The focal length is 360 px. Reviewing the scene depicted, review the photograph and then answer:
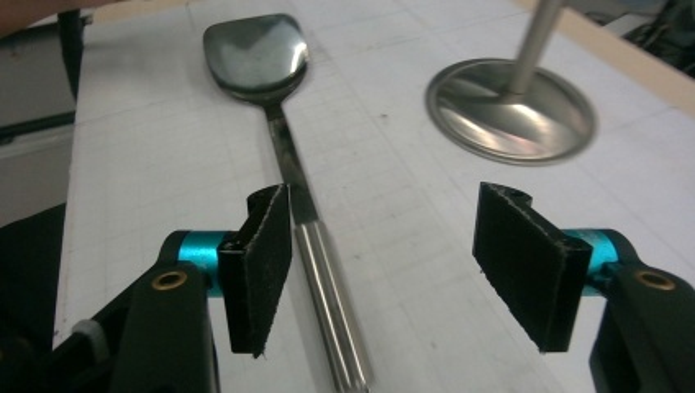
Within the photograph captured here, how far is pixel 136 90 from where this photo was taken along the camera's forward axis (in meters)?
0.35

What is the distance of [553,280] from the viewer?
70 millimetres

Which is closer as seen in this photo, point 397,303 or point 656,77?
point 397,303

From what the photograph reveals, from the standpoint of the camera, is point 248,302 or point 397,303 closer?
point 248,302

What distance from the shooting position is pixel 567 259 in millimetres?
67

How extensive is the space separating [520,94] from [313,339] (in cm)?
26.2

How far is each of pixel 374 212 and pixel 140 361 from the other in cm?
21.1

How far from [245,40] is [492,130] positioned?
0.24m

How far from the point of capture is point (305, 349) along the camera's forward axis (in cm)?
19.7

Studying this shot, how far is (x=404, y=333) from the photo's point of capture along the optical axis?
20.1 cm

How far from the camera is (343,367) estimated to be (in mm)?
180

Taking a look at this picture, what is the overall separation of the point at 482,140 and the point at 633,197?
0.11 meters

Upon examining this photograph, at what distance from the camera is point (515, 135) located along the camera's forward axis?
290 mm

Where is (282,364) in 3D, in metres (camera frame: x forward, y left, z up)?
(0.193, 0.035, -0.091)

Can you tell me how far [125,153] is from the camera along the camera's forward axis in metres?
0.29

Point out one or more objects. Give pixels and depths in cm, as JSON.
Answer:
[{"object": "ladle", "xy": [254, 51], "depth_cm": 33.5}]

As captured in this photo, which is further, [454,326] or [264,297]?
[454,326]

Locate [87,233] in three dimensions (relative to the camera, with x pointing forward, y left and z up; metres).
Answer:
(0.247, 0.181, -0.026)
